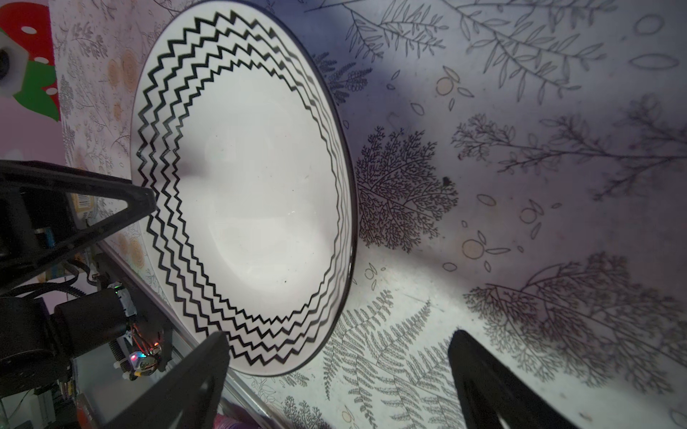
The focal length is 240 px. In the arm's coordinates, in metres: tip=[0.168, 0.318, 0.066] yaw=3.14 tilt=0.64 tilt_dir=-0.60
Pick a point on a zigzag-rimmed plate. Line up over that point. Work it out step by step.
Zigzag-rimmed plate: at (242, 159)
Where the gripper would land: (386, 290)
Error right in the image ≈ -0.107 m
Error up in the image ≈ 0.074 m
Image right, in the arm's axes = (cos(yaw), sin(yaw)) = (cos(3.14), sin(3.14)) = (-1.000, 0.002)
Image up, in the arm's axes = (-sin(yaw), cos(yaw)) = (-0.002, -1.000)
Move = error right · image right + error up · image up = -0.107 · (-1.000, 0.002) + 0.074 · (-0.002, -1.000) = (0.107, -0.074) m
Target = tip + move = (0.168, 0.318) + (0.107, -0.074) = (0.275, 0.244) m
Distance to move = √(0.107² + (-0.074)²) = 0.130 m
Lined up before moving (within 0.02 m)? 0.130 ≥ 0.02, so no
